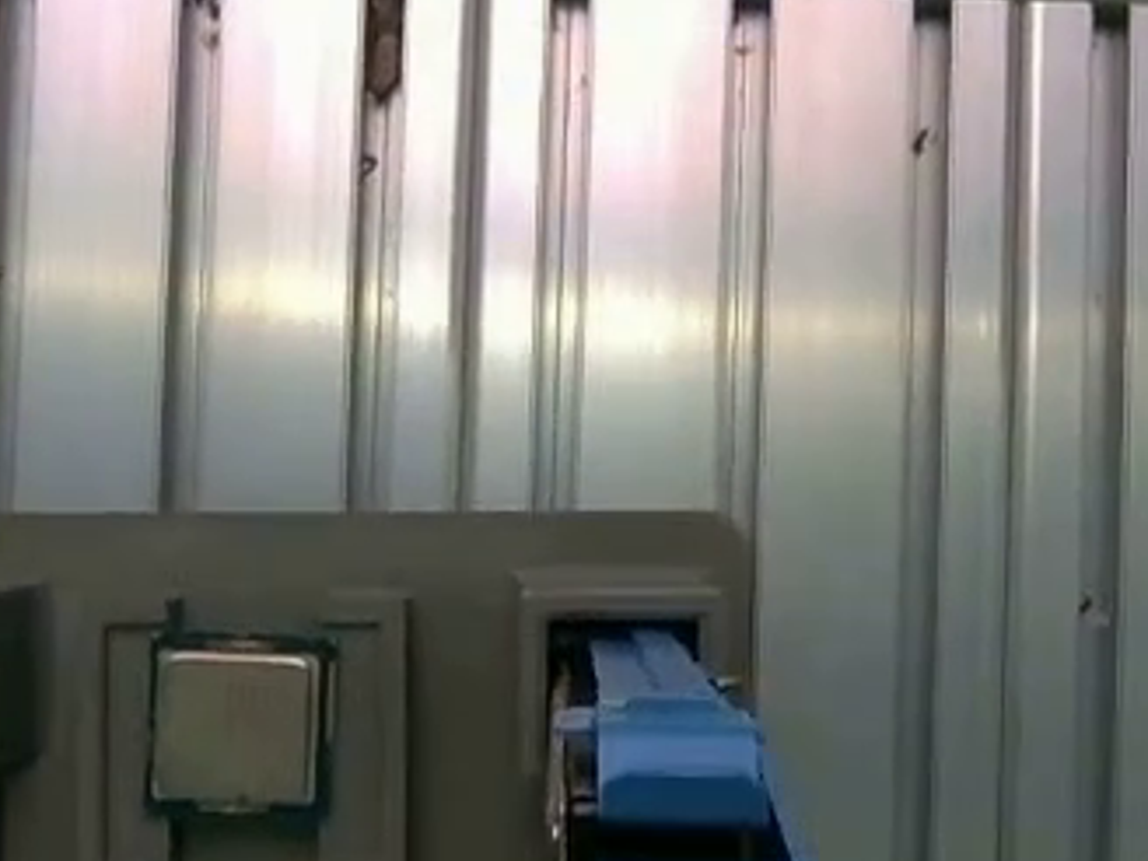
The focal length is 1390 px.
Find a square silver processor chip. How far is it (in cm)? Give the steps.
Pixel: (239, 708)
Opposite edges: (239, 642), (239, 813)
Apparent size = 813 − 642 = 171 px
Real size ≈ 3.4 cm
Depth = focal length × real size ÷ apparent size = 1390 × 3.4 ÷ 171 = 27.6 cm
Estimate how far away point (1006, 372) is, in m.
0.304
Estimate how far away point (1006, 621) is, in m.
0.303
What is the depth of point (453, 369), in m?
0.300
